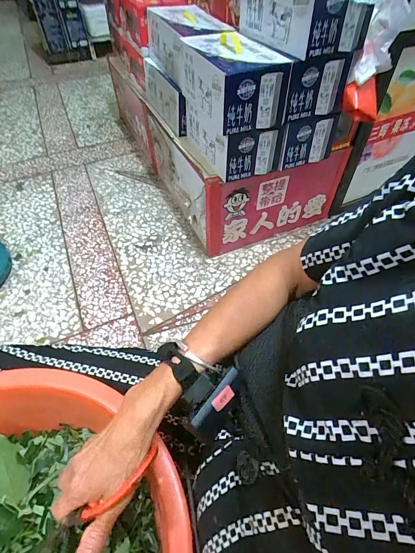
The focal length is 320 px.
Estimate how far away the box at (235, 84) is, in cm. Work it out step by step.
Opposite edges: (179, 81), (289, 81)
Physical size ≈ 29.2 cm
Size in pixels = 289 - 179 = 110 px
Distance from the camera = focal length · physical size / size in pixels = 320 · 29.2 / 110 = 84.9 cm
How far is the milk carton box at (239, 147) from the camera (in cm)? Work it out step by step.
Opposite edges: (186, 132), (274, 161)
Physical size ≈ 27.8 cm
Size in pixels = √((274 - 186)² + (161 - 132)²) = 93 px
Distance from the camera = focal length · physical size / size in pixels = 320 · 27.8 / 93 = 95.7 cm
